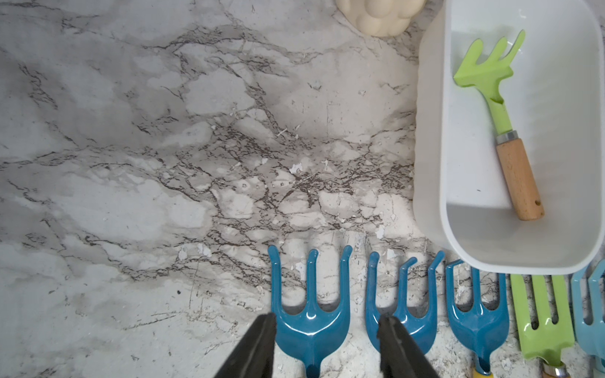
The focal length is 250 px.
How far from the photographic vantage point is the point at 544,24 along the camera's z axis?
0.227 metres

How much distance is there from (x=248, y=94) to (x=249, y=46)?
0.044 meters

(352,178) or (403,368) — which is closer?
(403,368)

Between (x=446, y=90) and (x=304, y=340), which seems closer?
(x=446, y=90)

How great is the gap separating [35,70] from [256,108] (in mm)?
176

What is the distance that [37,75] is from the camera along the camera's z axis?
0.225 meters

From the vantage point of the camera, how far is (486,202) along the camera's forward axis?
249 mm

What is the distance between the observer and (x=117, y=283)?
0.220 metres

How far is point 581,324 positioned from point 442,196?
253 millimetres

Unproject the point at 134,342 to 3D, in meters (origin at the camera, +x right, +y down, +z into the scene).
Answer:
(-0.136, 0.118, 0.219)

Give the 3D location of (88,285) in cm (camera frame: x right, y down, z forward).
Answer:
(-17.1, 7.2, 21.9)

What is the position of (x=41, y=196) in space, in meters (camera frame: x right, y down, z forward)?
(-0.206, 0.005, 0.220)

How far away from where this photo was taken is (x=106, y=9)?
23.2 cm

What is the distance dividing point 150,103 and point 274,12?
14.0 cm

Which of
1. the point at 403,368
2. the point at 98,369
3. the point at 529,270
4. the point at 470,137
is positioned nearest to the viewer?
the point at 403,368

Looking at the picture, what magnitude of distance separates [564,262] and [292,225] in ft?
0.774

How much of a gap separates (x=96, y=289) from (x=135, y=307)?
0.106ft

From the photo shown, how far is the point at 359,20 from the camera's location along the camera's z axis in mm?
235

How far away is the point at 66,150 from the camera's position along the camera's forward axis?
223 mm

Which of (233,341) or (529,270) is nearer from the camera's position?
(529,270)

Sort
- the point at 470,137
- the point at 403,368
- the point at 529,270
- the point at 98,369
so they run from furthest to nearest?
the point at 470,137
the point at 98,369
the point at 529,270
the point at 403,368

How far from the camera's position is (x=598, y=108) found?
198 mm

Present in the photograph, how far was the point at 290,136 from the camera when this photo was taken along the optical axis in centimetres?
23.8
